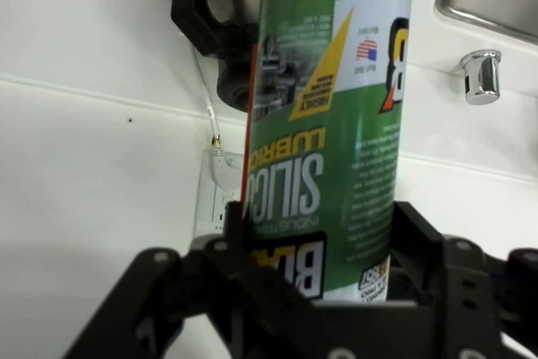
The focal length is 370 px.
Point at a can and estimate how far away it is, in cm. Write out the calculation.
Pixel: (325, 150)
Endpoints: (246, 139), (398, 152)
Size in the image = √((398 - 246)² + (152 - 139)²) = 153 px
Real size ≈ 5.8 cm
Depth = focal length · real size / size in the image = 370 · 5.8 / 153 = 14.0 cm
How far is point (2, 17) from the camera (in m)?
0.423
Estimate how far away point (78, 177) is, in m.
0.415
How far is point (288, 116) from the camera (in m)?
0.132
